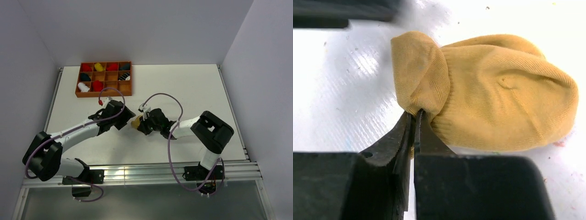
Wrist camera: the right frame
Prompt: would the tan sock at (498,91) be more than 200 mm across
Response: No.

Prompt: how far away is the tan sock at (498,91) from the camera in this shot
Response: ~12.7 cm.

